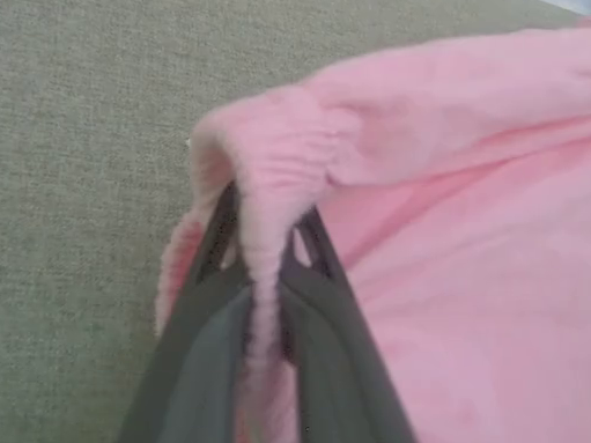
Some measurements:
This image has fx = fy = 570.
Operator: Pixel (394, 322) or pixel (589, 393): which one is farther away from the camera? Answer in a sentence.
Robot: Measured from the camera, the farther of pixel (394, 322) and pixel (589, 393) is pixel (589, 393).
Operator: Tell me the distance between the camera and pixel (124, 375). A rough figure will do. Tell me briefly.
Robot: Pixel (124, 375) is at a depth of 13 centimeters.
Operator: Tell me the distance from the viewpoint to pixel (426, 30). A rough figure will do. Answer in a sentence.
Robot: From the viewpoint of this photo, pixel (426, 30) is 27 centimeters away.
Operator: Please report the distance between the lens and pixel (111, 353). A rough figure will do. Tell me briefly.
Robot: The distance from the camera to pixel (111, 353) is 13 centimeters.
Operator: how far away is pixel (75, 126) from the camera in this shot
A rough figure will do. Tell me briefly.
Robot: The z-distance from the camera to pixel (75, 126) is 16 centimeters.
Operator: distance between pixel (125, 110) and pixel (589, 393)? A rough figure will do. Answer in a sentence.
Robot: A straight line from pixel (125, 110) to pixel (589, 393) would be 16 centimeters long.
